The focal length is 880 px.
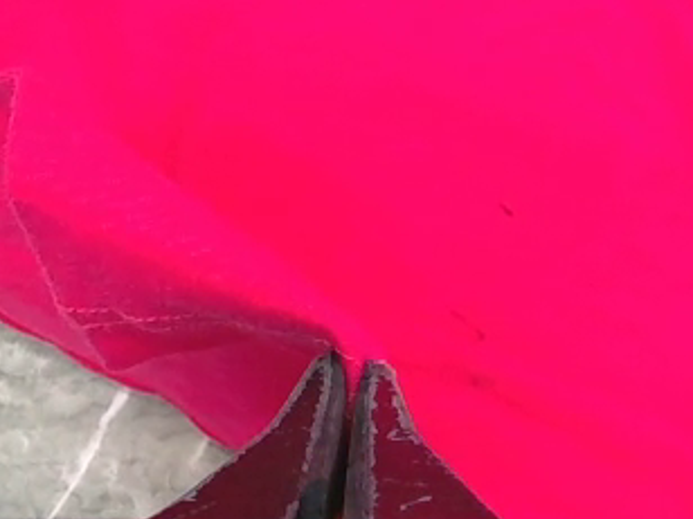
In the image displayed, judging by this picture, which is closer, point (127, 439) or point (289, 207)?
point (127, 439)

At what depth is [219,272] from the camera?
0.18 metres

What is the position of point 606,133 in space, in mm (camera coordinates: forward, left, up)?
(339, -101, 49)

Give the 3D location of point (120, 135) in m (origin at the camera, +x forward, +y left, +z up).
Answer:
(0.283, 0.071, 0.039)

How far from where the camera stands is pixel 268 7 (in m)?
0.31

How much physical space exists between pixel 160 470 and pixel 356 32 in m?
0.16

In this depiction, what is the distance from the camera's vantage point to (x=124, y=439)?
10.96 inches

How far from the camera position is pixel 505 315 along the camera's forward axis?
315 millimetres

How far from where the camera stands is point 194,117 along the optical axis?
0.960 feet

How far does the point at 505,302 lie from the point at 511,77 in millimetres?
86

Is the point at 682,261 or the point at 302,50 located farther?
the point at 682,261

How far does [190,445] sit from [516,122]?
16.5 centimetres

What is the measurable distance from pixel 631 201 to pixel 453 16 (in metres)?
0.10

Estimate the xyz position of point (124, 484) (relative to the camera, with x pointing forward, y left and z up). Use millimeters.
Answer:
(277, 69, -70)

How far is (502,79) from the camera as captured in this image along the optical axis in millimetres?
330

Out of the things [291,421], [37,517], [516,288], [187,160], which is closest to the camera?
[291,421]

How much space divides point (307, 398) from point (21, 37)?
0.667 ft

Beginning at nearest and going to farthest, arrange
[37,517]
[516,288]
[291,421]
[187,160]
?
[291,421] → [37,517] → [187,160] → [516,288]

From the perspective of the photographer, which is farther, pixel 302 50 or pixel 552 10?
pixel 552 10

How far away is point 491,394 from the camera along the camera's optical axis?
310mm

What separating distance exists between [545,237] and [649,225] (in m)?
0.05

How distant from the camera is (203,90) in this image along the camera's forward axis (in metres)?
0.29

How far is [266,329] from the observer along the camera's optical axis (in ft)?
0.57
